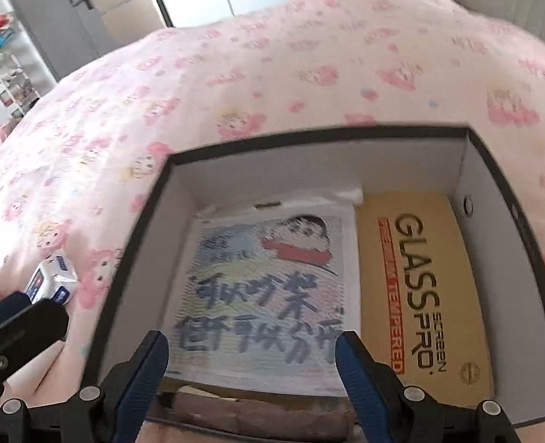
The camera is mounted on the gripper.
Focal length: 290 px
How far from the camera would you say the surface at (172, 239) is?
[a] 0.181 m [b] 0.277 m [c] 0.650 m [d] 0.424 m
[b]
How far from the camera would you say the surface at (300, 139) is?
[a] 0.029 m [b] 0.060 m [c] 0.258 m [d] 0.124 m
[c]
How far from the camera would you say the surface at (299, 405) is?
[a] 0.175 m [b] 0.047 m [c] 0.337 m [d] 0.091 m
[a]
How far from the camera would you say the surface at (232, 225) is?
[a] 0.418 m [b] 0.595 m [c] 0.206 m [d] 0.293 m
[d]
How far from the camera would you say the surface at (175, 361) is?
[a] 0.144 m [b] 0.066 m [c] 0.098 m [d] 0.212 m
[d]
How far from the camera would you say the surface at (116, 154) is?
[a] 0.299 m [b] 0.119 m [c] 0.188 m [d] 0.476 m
[d]
